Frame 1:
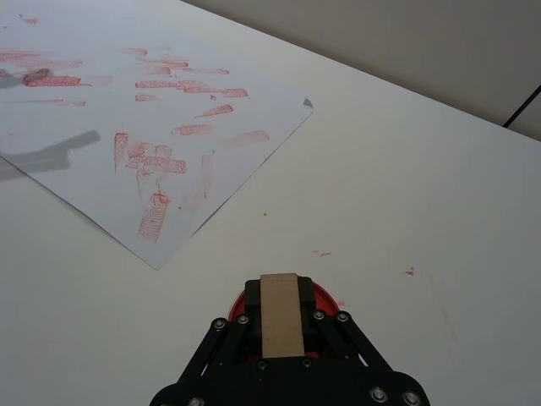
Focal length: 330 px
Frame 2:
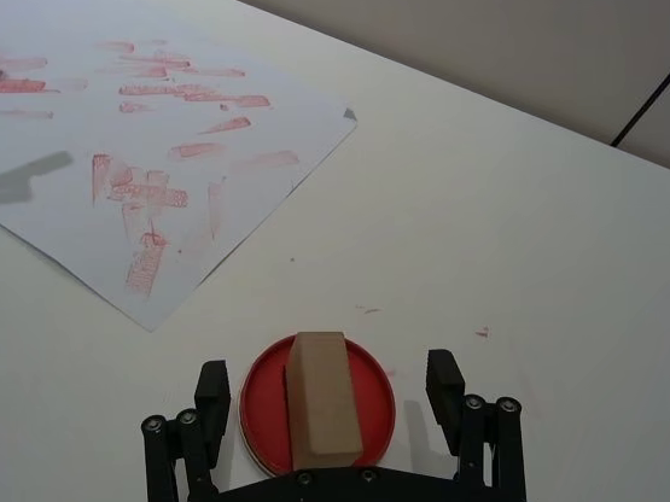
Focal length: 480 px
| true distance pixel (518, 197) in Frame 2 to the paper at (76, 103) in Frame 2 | 11.4 inches. |
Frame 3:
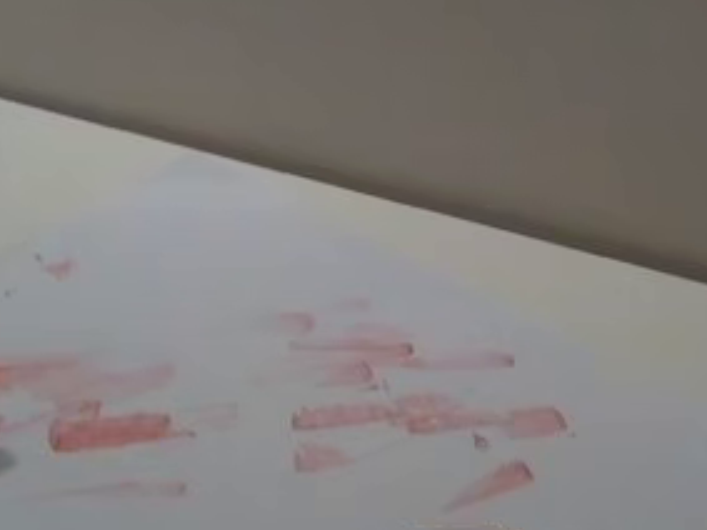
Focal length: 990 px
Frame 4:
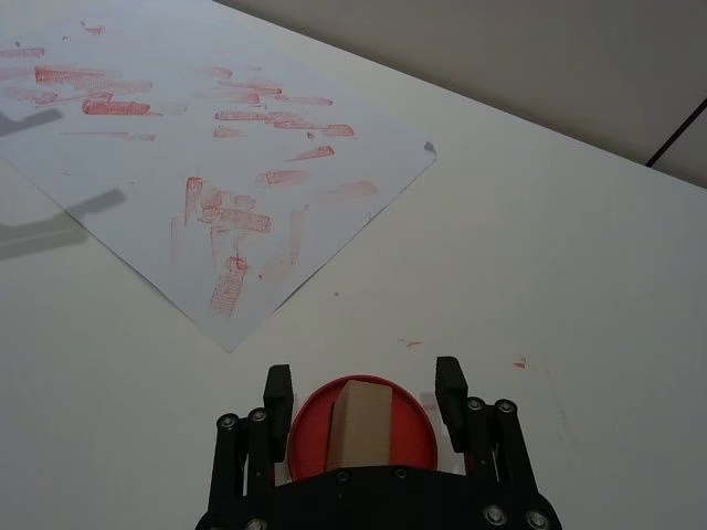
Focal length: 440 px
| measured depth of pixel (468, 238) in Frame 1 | 9.9 inches. |
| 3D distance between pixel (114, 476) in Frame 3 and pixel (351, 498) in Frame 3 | 3.2 inches. |
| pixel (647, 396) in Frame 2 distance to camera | 9.6 inches. |
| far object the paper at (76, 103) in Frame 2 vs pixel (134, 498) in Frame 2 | The paper at (76, 103) in Frame 2. |
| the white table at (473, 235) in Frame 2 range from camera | 11.5 inches. |
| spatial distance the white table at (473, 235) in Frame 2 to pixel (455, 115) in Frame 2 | 4.6 inches. |
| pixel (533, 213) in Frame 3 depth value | 16.8 inches. |
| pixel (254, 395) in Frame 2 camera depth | 7.5 inches. |
